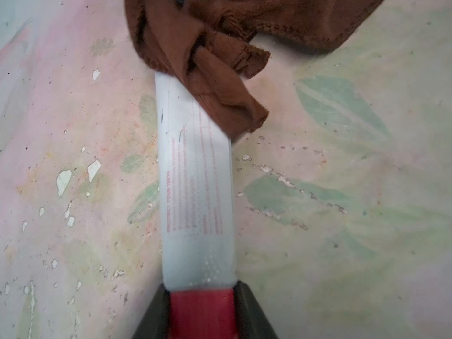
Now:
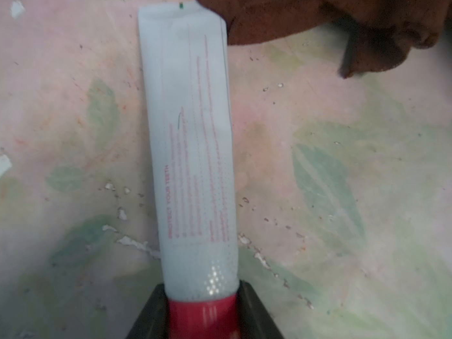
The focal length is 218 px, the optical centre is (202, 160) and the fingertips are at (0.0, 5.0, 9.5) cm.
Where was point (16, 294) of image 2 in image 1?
[110, 247]
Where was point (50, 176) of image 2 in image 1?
[122, 165]
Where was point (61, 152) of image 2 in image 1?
[127, 147]
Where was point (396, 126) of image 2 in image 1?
[398, 27]
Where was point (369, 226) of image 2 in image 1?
[391, 123]
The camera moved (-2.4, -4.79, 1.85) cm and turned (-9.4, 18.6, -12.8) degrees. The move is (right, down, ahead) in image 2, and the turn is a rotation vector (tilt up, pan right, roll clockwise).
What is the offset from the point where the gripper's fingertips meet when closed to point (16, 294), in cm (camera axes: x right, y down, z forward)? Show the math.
Same point in image 1: (110, 247)
Lens distortion: small
Without the rotation = (110, 247) rotated by (9.4, -18.6, 12.8) degrees = (0, 188)
Shift in y = 188 - 294 = -106 px
Pixels from centre = 188 - 160 = 28 px
Depth = (focal length * move down - pixels from centre * move ahead) / shift = (218 * (-4.79) - 28 * 1.85) / (-106) = (-1044.22 - 51.8) / (-106) = -1096.02 / (-106) = 10.3 cm
Right of the camera ~ -8.9 cm
Down from the camera ~ 5.9 cm
Offset = (right, down, depth) - fingertips = (-8.9, 5.9, 10.3) - (0.0, 5.0, 9.5) = (-8.9, 0.9, 0.8) cm
Would the fingertips close on that exact spot? no
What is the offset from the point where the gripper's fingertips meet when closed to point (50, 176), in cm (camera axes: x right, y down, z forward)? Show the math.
Same point in image 1: (122, 165)
Lens distortion: small
Without the rotation = (122, 165) rotated by (9.4, -18.6, 12.8) degrees = (31, 95)
Shift in y = 95 - 176 = -81 px
Pixels from centre = 95 - 160 = -65 px
Depth = (focal length * move down - pixels from centre * move ahead) / shift = (218 * (-4.79) - (-65) * 1.85) / (-81) = (-1044.22 - (-120.25)) / (-81) = -923.97 / (-81) = 11.4 cm
Right of the camera = (x - centre x) * depth / focal length = (50 - 202) * 11.4 / 218 = -7.9 cm
Down from the camera = (y - centre y) * depth / focal length = (176 - 160) * 11.4 / 218 = 0.8 cm
Offset = (right, down, depth) - fingertips = (-7.9, 0.8, 11.4) - (0.0, 5.0, 9.5) = (-7.9, -4.2, 1.9) cm
Would the fingertips close on that exact spot? no
